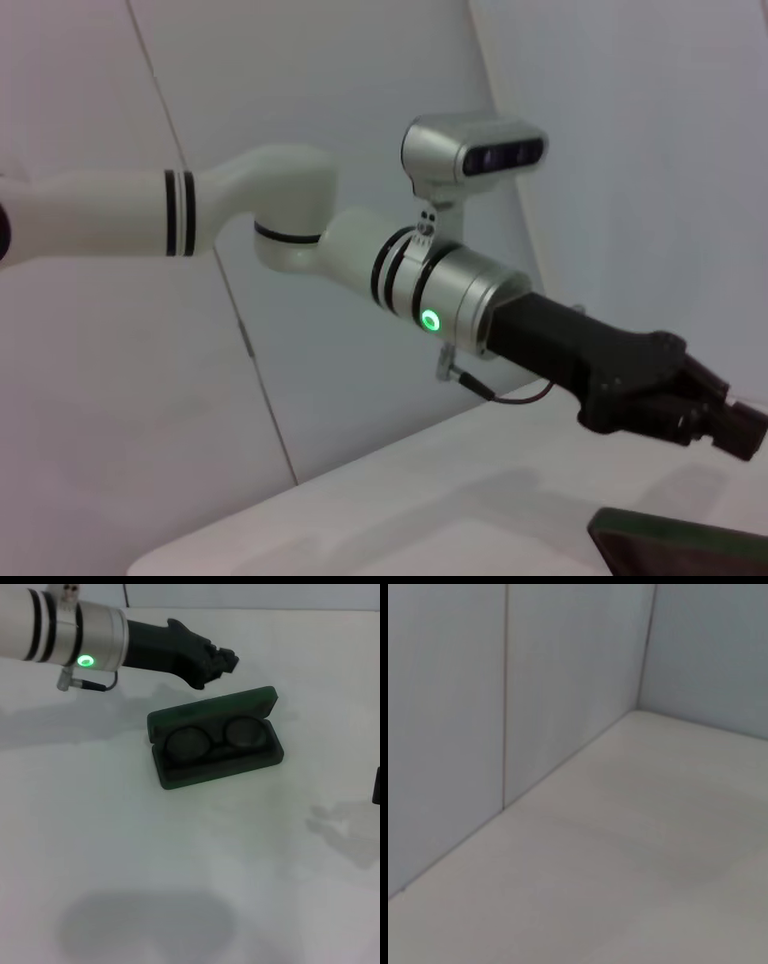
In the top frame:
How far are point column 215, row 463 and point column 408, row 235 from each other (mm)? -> 437 millimeters.
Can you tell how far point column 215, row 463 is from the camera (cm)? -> 81.8 centimeters.
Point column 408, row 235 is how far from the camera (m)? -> 0.514 meters.
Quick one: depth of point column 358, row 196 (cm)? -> 87.0 centimeters.
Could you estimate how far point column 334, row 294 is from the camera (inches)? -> 34.0 inches.
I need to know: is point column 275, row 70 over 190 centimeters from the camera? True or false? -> False.
